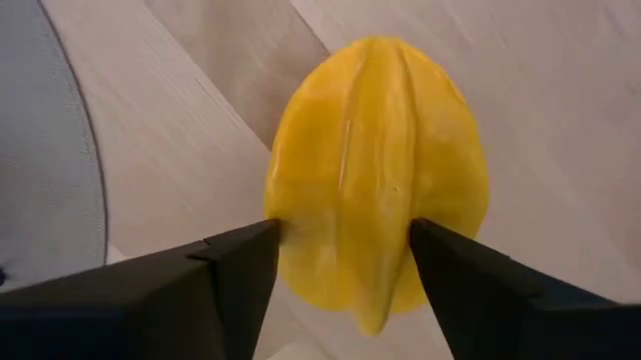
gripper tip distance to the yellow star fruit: 2 cm.
